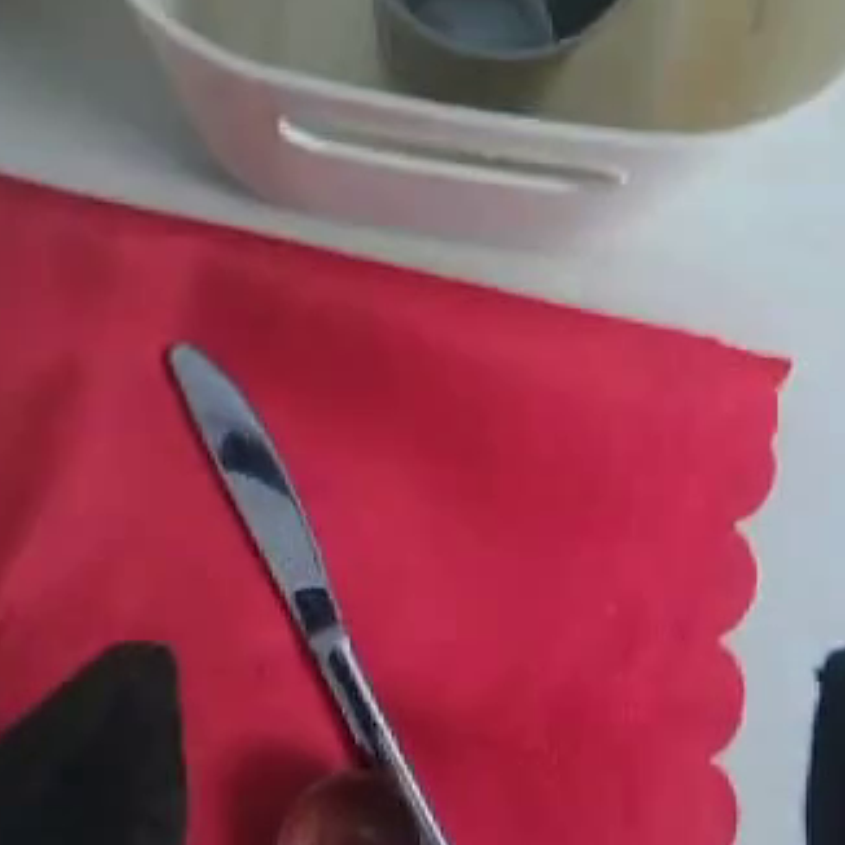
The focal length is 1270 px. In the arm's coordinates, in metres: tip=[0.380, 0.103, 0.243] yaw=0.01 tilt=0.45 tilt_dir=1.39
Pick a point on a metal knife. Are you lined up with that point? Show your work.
Metal knife: pixel (234, 439)
Where the gripper would land: (399, 567)
Offset right in the picture ≈ -0.050 m
Offset up in the picture ≈ 0.036 m
Picture right, in the arm's axes = (cos(yaw), sin(yaw)) = (cos(0.01), sin(0.01)) = (1.000, 0.010)
Picture up, in the arm's axes = (-sin(yaw), cos(yaw)) = (-0.010, 1.000)
Move = offset right × picture right + offset up × picture up = -0.050 × (1.000, 0.010) + 0.036 × (-0.010, 1.000) = (-0.050, 0.035) m
New position = tip + move = (0.380, 0.103) + (-0.050, 0.035) = (0.330, 0.138) m
Distance to move = √((-0.050)² + 0.035²) = 0.061 m
Lined up (within 0.02 m)? 0.061 ≥ 0.02, so no
